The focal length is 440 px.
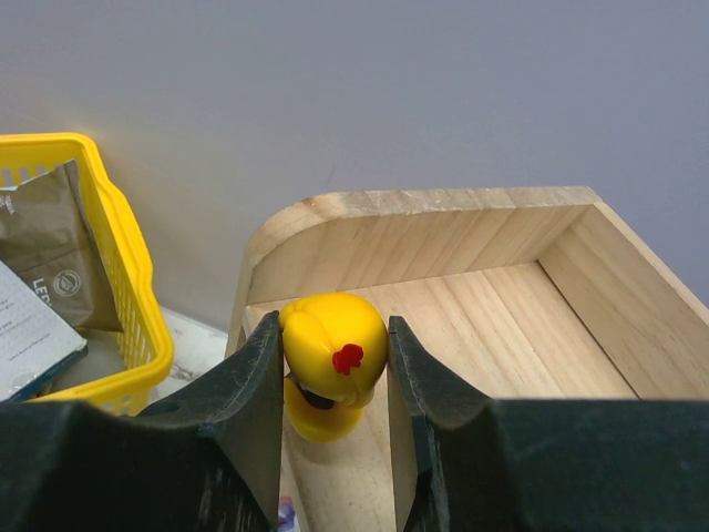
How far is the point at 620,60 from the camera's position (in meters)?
0.319

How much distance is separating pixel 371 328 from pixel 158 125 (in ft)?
1.376

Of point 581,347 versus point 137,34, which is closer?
point 581,347

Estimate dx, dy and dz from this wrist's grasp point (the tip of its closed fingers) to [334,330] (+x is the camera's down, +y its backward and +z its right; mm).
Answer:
(-1, 20, -1)

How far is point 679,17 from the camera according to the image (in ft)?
0.960

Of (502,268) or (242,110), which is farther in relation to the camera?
(242,110)

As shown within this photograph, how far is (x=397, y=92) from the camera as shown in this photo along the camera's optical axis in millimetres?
374

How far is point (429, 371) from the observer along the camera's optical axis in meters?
0.094

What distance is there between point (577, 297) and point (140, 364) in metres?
0.399

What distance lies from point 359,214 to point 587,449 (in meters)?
0.147

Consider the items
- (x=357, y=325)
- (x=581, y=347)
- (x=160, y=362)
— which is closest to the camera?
(x=357, y=325)

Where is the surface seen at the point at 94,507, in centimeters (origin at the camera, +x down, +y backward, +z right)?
(2.3, -4.2, -2.6)

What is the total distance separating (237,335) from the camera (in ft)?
0.690

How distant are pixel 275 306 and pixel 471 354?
0.320 feet

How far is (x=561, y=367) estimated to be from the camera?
0.739 feet

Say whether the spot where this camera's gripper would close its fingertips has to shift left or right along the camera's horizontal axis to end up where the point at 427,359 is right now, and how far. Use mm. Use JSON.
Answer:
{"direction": "right", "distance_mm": 22}

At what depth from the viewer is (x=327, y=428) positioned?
0.149m

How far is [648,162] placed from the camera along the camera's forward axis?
365 millimetres

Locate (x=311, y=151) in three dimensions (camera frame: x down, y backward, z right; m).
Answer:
(-0.116, -0.432, -0.045)

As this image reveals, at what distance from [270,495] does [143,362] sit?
1.197 ft

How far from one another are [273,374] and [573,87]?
343 mm

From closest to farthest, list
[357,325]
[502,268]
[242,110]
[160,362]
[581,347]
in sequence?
[357,325]
[581,347]
[502,268]
[160,362]
[242,110]

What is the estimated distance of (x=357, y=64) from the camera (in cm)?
36.6

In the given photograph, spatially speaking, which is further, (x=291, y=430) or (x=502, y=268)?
(x=502, y=268)

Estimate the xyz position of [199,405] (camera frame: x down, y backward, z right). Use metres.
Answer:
(0.024, -0.076, -0.028)

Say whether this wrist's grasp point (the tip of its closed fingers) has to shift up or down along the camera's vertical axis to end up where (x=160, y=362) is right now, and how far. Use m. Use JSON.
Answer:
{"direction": "down", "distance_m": 0.057}

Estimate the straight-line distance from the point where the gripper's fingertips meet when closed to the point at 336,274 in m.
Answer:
0.054
